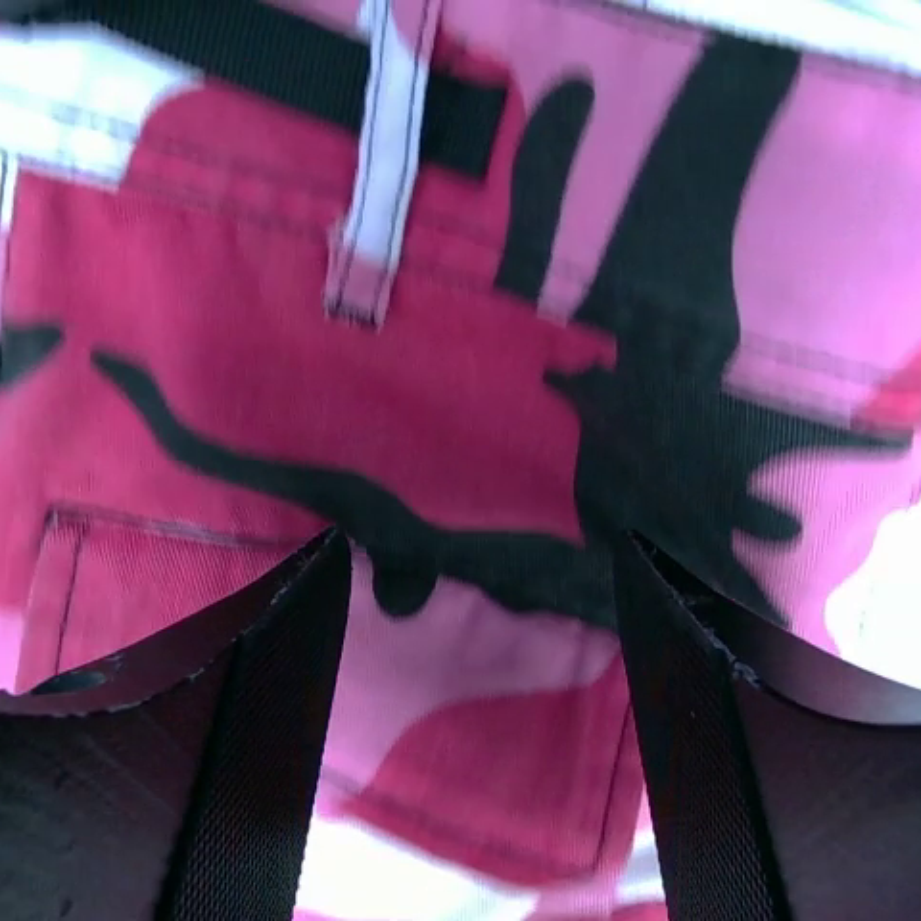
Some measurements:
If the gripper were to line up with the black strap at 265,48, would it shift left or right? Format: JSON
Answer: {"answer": "left"}
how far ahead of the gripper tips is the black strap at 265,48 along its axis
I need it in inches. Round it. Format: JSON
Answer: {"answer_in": 2}
